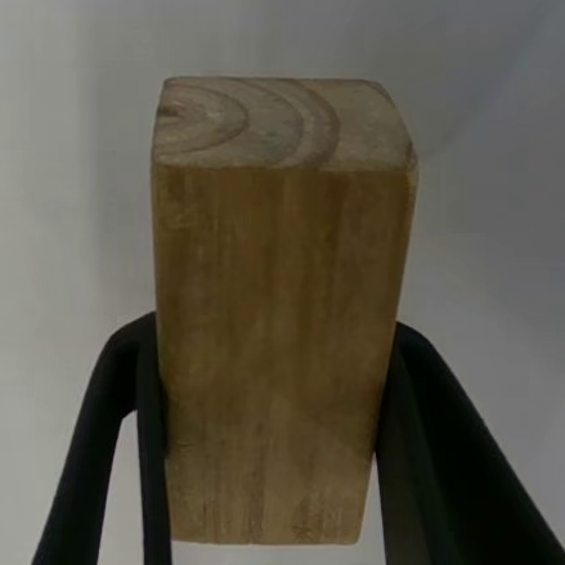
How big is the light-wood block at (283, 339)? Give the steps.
True size: about 6.2 cm
Endpoints: (283, 79), (283, 543)
Apparent size = 543 - 79 = 464 px
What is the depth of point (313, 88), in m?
0.103
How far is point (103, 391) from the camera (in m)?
0.107
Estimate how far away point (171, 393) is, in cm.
10.5
